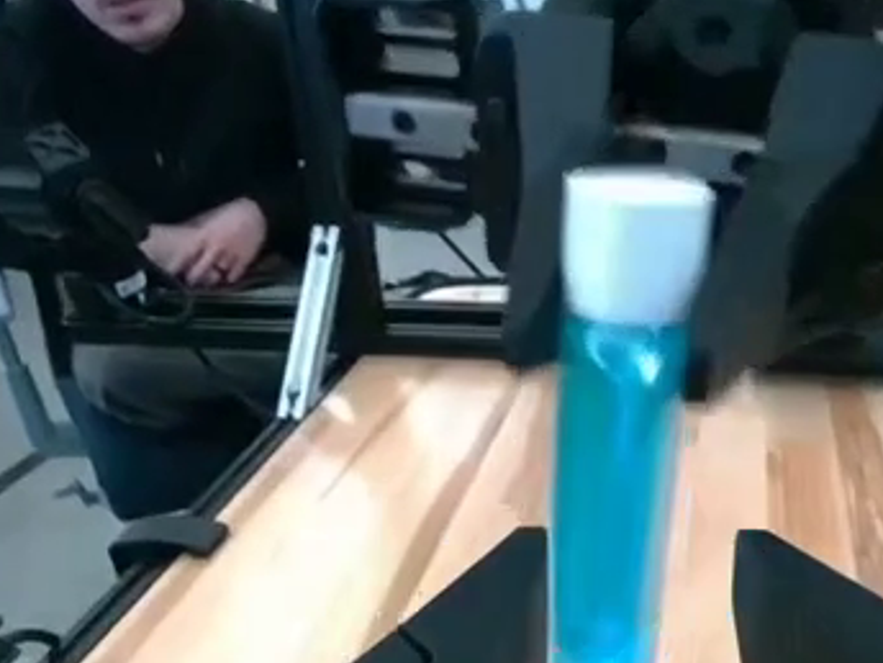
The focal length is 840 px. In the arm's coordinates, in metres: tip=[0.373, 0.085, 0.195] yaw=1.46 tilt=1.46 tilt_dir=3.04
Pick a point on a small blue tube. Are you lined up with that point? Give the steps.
Small blue tube: at (612, 504)
Going straight down, the gripper lands: below the image
Error right in the image ≈ -0.003 m
Error up in the image ≈ 0.025 m
Image right, in the arm's axes = (cos(yaw), sin(yaw)) = (cos(1.46), sin(1.46)) = (0.111, 0.994)
Image up, in the arm's axes = (-sin(yaw), cos(yaw)) = (-0.994, 0.111)
Move = error right · image right + error up · image up = -0.003 · (0.111, 0.994) + 0.025 · (-0.994, 0.111) = (-0.025, 0.000) m
Target = tip + move = (0.373, 0.085) + (-0.025, 0.000) = (0.348, 0.085) m
Distance to move = √((-0.025)² + 0.000²) = 0.025 m
Lined up (within 0.02 m)? 0.025 ≥ 0.02, so no
